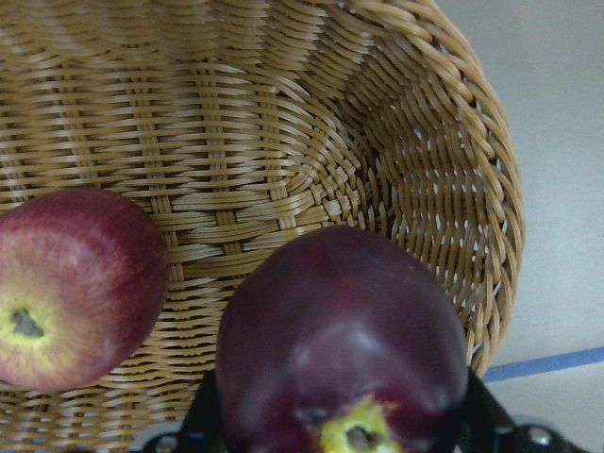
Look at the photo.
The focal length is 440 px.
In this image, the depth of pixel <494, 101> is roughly 16.5 centimetres.
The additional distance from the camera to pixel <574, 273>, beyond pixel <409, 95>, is 7.9 centimetres.
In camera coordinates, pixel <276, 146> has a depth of 21.6 centimetres.
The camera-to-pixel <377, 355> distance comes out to 11.1 centimetres.
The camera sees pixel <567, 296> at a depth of 26.7 centimetres.
